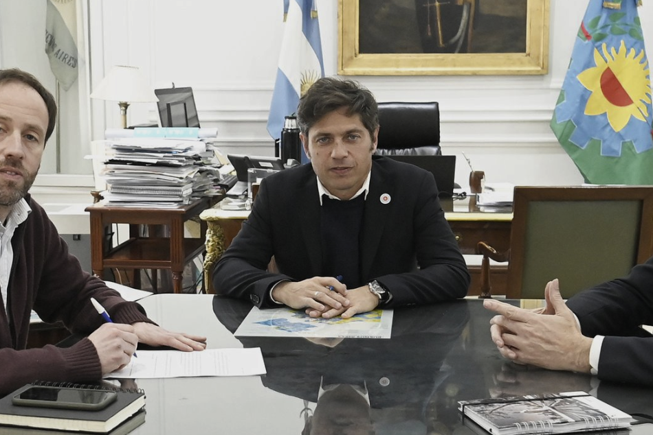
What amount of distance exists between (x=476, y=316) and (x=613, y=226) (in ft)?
3.78

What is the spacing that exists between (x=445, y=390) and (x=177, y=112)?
3476 millimetres

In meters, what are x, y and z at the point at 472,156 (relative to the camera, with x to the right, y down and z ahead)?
(0.88, -0.37, 5.52)

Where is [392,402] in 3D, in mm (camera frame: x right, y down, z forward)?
(108, 301, 1507)

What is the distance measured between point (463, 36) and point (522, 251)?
8.62 feet

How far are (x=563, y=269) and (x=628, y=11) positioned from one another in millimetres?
2458

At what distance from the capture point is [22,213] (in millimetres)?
1983

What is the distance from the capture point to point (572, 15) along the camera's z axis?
5346mm

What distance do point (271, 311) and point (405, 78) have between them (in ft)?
11.7

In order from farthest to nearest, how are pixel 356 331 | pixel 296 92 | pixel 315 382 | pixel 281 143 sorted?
pixel 296 92 → pixel 281 143 → pixel 356 331 → pixel 315 382

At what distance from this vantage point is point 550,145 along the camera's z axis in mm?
5451

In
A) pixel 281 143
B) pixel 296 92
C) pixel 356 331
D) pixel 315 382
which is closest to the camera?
pixel 315 382

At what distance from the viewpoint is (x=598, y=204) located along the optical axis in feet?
9.90

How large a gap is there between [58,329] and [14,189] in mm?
637

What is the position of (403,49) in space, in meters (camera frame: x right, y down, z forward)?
(0.47, -1.01, 5.47)

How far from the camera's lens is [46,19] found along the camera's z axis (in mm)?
5748

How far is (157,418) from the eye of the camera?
1476 mm

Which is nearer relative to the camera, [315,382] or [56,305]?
[315,382]

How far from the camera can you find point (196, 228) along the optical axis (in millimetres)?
4810

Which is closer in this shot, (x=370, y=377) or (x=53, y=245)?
(x=370, y=377)

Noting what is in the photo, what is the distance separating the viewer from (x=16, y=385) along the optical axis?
159 centimetres

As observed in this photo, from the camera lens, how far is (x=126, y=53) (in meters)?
5.70

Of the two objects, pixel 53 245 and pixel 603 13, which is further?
pixel 603 13
